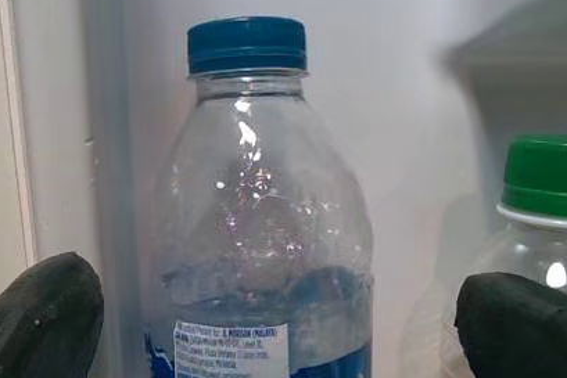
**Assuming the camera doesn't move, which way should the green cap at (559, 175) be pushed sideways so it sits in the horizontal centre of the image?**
left

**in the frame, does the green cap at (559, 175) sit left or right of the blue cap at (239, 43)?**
right

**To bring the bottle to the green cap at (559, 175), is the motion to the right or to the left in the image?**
right

